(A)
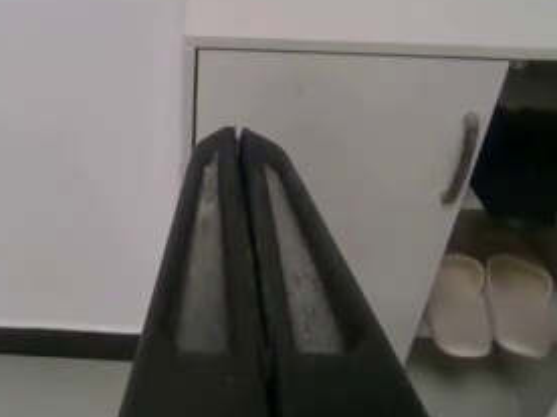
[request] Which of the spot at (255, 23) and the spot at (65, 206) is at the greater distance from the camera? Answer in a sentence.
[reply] The spot at (65, 206) is the farther one.
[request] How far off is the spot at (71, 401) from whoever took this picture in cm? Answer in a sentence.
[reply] The spot at (71, 401) sits about 104.4 cm away.
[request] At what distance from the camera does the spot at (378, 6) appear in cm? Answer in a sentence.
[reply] It's 53.2 cm away.
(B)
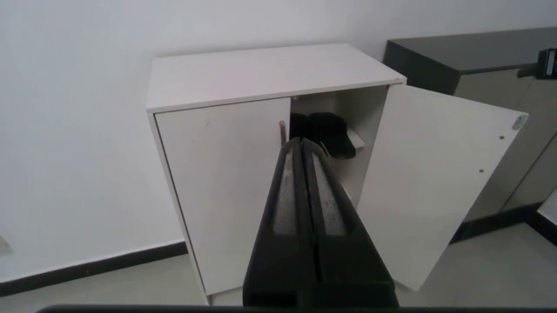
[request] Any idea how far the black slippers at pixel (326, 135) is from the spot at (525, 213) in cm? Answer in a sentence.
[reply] It's about 112.3 cm.
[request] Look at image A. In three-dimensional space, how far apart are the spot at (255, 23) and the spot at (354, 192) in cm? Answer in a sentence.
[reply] They're about 17.0 cm apart.
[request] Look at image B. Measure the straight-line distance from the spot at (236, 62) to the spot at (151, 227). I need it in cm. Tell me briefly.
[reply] ~64.8 cm
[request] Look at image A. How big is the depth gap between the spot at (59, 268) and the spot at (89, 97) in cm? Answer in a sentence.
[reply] That's about 18.8 cm.
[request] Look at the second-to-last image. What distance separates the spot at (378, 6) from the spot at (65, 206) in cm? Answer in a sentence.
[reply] That's roughly 55.3 cm.
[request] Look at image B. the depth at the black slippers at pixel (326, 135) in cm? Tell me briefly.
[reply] 72.4 cm.
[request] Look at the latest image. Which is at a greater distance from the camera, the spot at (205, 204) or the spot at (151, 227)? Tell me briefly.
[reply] The spot at (151, 227), by depth.
